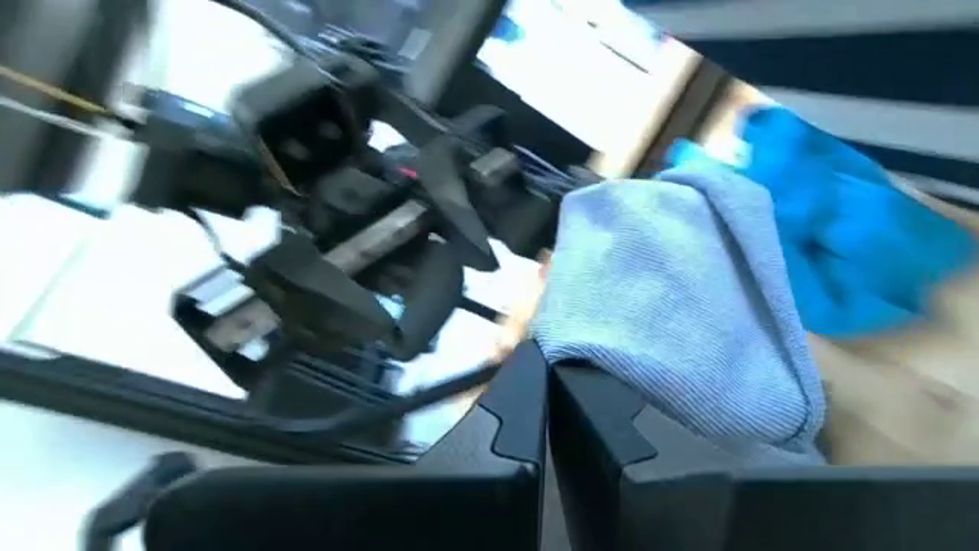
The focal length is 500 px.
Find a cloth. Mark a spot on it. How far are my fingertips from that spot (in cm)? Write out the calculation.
Where the fingertips would meet: at (546, 361), depth: about 10.9 cm
Cloth: at (872, 247), depth: about 31.3 cm
Ahead = object depth - fingertip depth = 31.3 - 10.9 = 20.4 cm
Right of the fingertips: about 22.8 cm
Down from the fingertips: about -3.8 cm
Straight-line distance = sqrt(ahead^2 + right^2 + down^2) = sqrt(20.4^2 + 22.8^2 + (-3.8)^2) = 30.8 cm
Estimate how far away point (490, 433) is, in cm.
6.5
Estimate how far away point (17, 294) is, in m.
2.369
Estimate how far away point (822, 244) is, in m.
0.348
